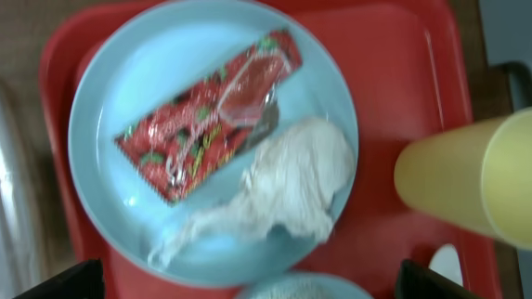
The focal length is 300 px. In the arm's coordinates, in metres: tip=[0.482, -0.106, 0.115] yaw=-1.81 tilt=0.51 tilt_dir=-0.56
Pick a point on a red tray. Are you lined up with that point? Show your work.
Red tray: at (391, 40)
Going straight down, the gripper lands at: (223, 225)
Offset right in the image ≈ 0.132 m
Offset up in the image ≈ 0.139 m
Image right, in the arm's axes = (cos(yaw), sin(yaw)) = (cos(-1.81), sin(-1.81)) = (-0.237, -0.972)
Image up, in the arm's axes = (-sin(yaw), cos(yaw)) = (0.972, -0.237)
Move = offset right · image right + offset up · image up = 0.132 · (-0.237, -0.972) + 0.139 · (0.972, -0.237) = (0.104, -0.161) m
New position = tip + move = (0.482, -0.106) + (0.104, -0.161) = (0.586, -0.267) m
Distance to move = √(0.104² + (-0.161)²) = 0.192 m
Lined up (within 0.02 m)? 0.192 ≥ 0.02, so no
